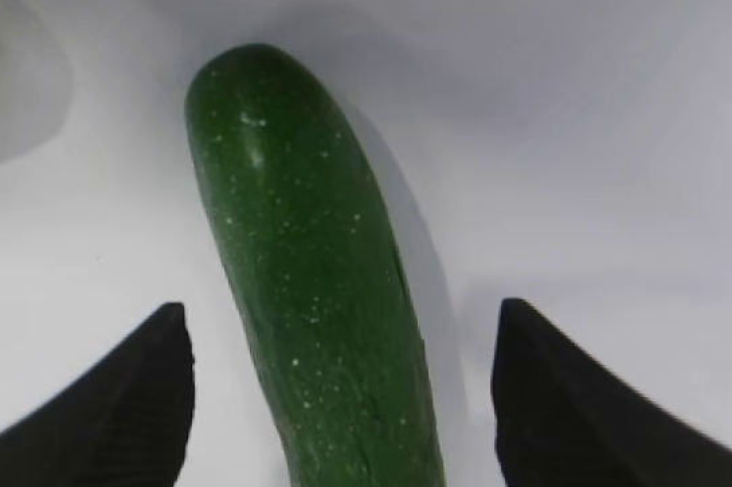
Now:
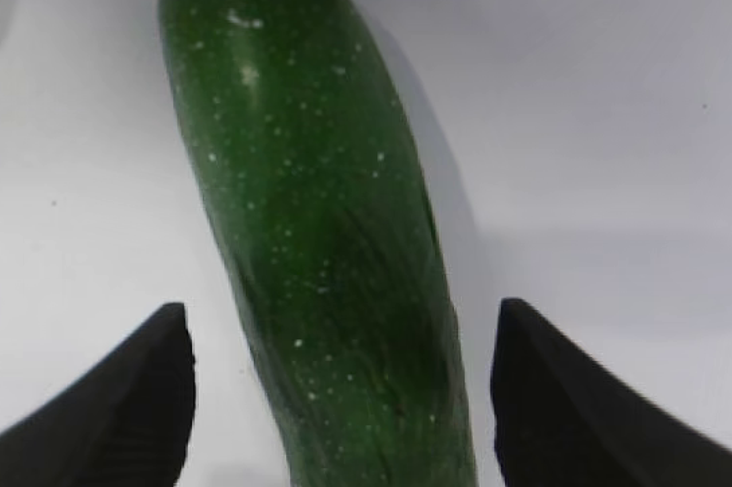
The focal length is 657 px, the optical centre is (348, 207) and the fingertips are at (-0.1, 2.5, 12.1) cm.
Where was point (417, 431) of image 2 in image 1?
[390, 432]
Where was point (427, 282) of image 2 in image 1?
[397, 314]
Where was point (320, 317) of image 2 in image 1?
[312, 341]
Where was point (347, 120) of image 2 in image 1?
[330, 190]
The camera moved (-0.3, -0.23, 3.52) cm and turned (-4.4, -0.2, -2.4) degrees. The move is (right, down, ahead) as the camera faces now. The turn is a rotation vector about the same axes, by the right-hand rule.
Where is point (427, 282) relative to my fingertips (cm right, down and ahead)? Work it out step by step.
In image 1: (397, 314)
Lens distortion: small
Without the rotation = (397, 314) rotated by (4.4, 0.2, 2.4) degrees = (395, 265)
Shift in x = 395 − 427 = -32 px
Pixels from centre = 395 − 348 = 47 px
Depth = (focal length × move right − pixels from centre × move ahead) / shift = (657 × (-0.3) − 47 × 3.52) / (-32) = (-197.1 − 165.44) / (-32) = -362.54 / (-32) = 11.3 cm
Right of the camera = (x − centre x) × depth / focal length = (427 − 348) × 11.3 / 657 = 1.4 cm
Down from the camera = (y − centre y) × depth / focal length = (282 − 207) × 11.3 / 657 = 1.3 cm
Offset = (right, down, depth) − fingertips = (1.4, 1.3, 11.3) − (-0.1, 2.5, 12.1) = (1.5, -1.2, -0.8) cm
Between the fingers? maybe
